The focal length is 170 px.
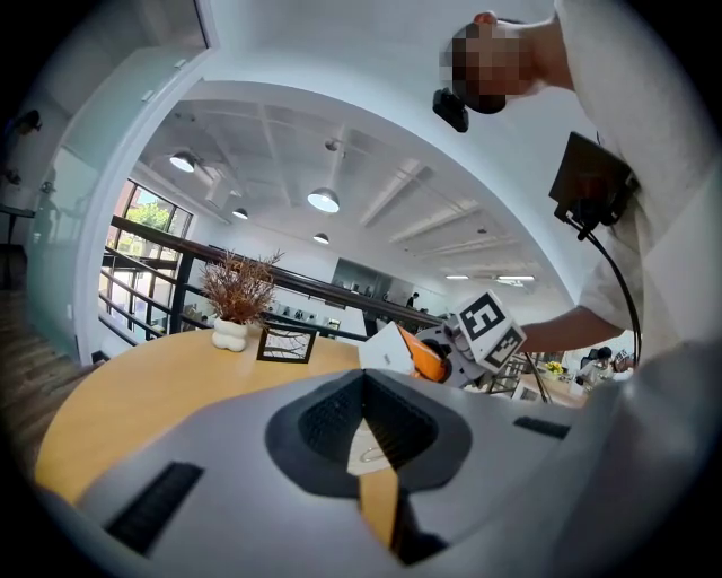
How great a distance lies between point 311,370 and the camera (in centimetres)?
43.5

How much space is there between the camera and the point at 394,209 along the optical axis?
428.6 centimetres

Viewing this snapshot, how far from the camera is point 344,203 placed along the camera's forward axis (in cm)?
462.8

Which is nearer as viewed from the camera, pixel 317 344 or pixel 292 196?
pixel 317 344

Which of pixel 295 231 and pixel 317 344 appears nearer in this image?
pixel 317 344

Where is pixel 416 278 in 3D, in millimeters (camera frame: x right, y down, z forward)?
(2103, -386, 6351)

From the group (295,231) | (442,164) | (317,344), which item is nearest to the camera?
(317,344)

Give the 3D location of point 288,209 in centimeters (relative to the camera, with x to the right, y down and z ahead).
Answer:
(-246.7, -265.2, 517.6)

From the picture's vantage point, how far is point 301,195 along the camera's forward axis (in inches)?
179.46

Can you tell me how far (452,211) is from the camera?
346.0 centimetres

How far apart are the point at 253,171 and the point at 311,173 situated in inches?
67.25

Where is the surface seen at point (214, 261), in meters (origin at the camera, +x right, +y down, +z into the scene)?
(-0.706, -0.130, 0.668)

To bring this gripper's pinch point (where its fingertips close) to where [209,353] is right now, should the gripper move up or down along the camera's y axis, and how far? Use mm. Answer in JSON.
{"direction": "down", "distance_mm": 103}

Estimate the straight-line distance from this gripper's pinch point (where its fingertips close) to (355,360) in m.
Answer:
0.548

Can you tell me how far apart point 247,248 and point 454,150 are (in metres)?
5.995

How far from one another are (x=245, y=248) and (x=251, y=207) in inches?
56.91

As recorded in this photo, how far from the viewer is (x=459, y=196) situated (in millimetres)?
2898

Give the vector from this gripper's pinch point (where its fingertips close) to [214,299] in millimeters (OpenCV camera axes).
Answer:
(-368, -25, 233)

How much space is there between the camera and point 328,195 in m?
2.160

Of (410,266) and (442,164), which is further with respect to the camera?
(410,266)

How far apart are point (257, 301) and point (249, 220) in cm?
614.8

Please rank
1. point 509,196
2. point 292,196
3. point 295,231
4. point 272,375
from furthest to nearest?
point 295,231
point 292,196
point 509,196
point 272,375

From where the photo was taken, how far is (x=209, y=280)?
0.327m

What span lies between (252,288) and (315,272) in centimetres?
547.9

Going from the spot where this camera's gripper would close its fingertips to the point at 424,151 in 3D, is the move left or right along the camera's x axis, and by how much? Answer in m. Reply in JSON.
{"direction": "right", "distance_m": 0.438}

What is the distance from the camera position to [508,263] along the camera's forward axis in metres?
4.116

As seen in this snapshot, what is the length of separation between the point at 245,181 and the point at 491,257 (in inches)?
296.49
